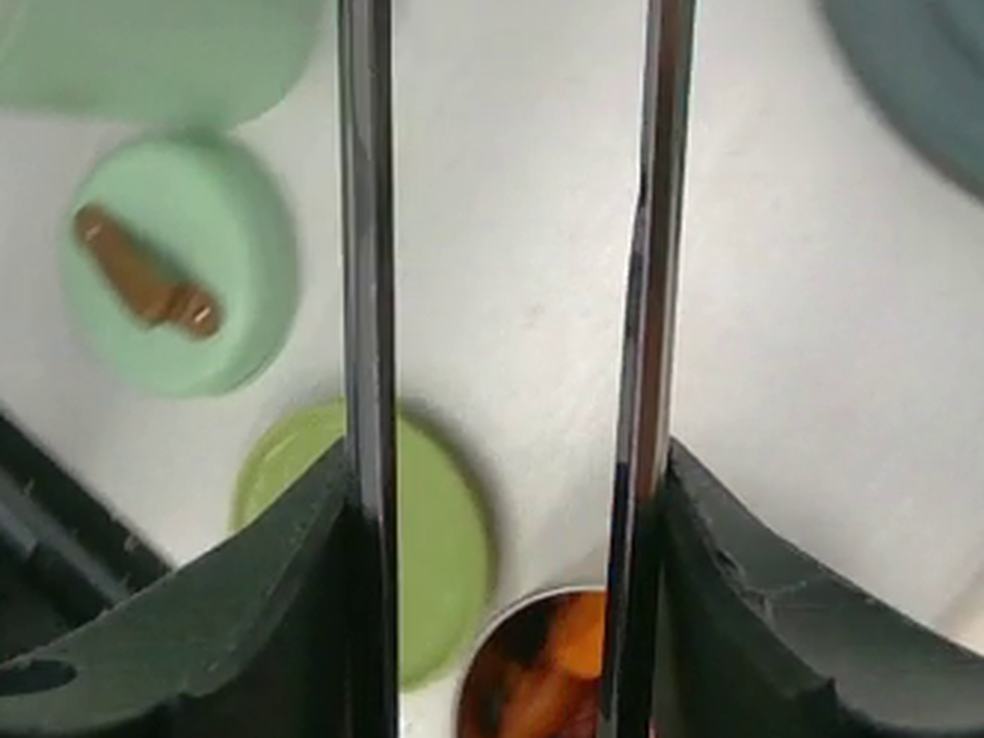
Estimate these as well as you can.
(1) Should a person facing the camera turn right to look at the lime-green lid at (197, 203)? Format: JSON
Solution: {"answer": "yes"}
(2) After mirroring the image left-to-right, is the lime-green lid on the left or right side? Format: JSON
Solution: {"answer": "right"}
